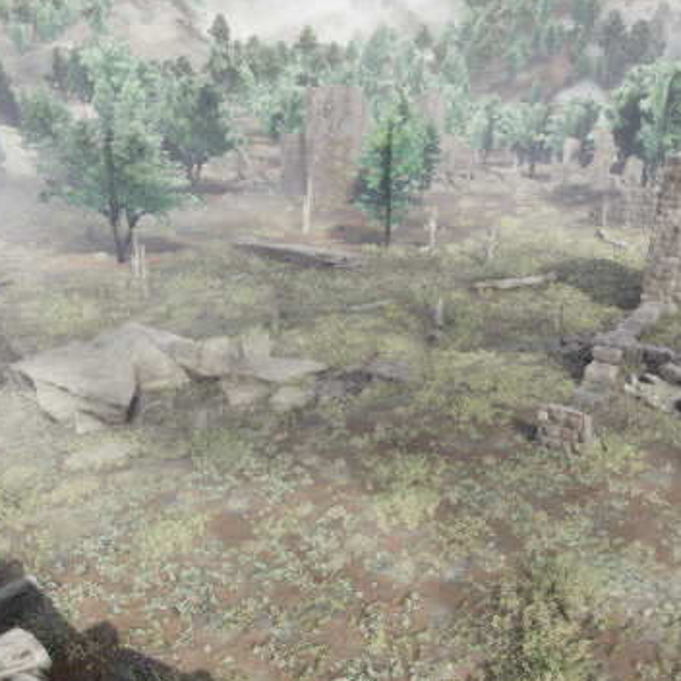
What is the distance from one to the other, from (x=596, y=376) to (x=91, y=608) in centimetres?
1472

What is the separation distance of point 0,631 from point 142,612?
2.28 m

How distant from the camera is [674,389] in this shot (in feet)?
56.3

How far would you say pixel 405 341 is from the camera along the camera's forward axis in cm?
2658

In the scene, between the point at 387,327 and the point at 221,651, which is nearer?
the point at 221,651

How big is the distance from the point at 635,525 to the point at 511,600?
392 cm

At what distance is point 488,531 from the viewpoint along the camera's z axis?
1279cm

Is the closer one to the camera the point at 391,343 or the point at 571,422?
the point at 571,422

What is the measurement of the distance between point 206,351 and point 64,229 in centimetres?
4830

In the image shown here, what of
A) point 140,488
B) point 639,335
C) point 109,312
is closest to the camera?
point 140,488

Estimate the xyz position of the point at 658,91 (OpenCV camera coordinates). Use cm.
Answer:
(2596, -1974, 5157)

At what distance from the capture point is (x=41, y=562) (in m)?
12.0

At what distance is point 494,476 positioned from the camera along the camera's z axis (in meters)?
14.5

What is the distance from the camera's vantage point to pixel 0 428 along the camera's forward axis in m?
20.8

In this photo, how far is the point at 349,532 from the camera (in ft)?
42.2

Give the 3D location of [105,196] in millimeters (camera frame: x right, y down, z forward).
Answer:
(-16509, -9761, 48954)

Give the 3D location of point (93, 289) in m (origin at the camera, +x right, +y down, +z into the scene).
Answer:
(-15.15, -2.77, 41.73)

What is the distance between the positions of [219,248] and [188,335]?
26.0m

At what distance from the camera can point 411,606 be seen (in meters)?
10.9

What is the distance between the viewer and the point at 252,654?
9.94 m

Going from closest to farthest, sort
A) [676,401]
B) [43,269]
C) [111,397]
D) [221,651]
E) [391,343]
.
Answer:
[221,651]
[676,401]
[111,397]
[391,343]
[43,269]

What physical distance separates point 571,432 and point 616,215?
126 feet

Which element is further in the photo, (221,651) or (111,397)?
(111,397)
